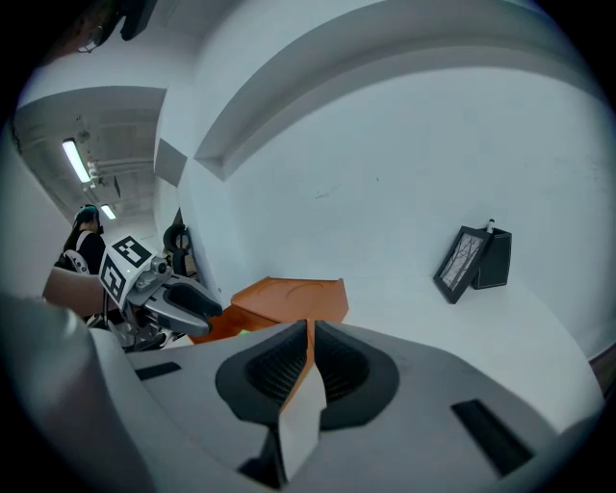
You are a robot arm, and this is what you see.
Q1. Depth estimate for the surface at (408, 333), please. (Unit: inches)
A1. 8.0 in

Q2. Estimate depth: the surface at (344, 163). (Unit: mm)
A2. 397 mm

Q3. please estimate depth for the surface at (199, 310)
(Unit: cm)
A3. 21.8 cm

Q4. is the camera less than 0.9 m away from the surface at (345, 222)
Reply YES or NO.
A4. YES

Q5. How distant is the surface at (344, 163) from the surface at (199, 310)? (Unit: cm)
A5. 51.3 cm

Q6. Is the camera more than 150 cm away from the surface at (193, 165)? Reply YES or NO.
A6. NO

